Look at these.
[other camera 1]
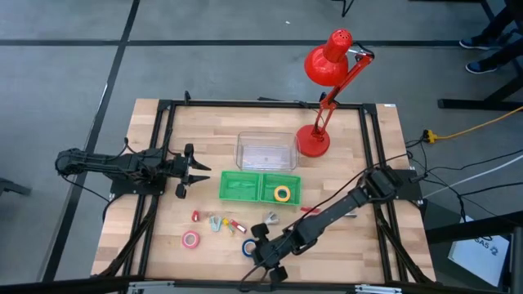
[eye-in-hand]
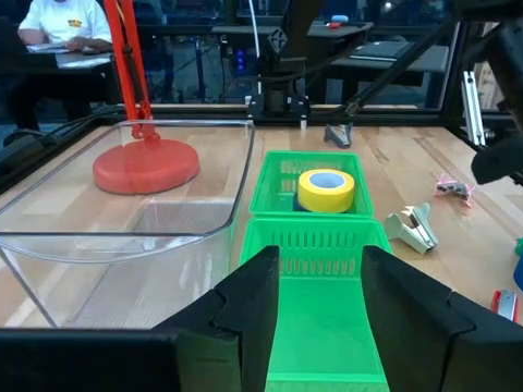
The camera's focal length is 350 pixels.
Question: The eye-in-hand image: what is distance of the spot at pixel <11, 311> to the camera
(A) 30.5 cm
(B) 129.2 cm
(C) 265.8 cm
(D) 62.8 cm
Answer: A

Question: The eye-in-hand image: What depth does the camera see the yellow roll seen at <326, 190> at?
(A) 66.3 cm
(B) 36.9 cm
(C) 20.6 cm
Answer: B

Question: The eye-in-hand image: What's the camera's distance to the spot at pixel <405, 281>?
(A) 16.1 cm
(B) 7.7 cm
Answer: B

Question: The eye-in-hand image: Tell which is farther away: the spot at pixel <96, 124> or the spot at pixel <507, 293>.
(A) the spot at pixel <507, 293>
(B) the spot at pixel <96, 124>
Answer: B

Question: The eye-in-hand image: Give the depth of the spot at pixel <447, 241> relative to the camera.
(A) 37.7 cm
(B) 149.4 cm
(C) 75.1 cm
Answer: A

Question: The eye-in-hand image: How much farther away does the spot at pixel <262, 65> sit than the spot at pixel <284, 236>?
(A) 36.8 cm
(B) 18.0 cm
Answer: A

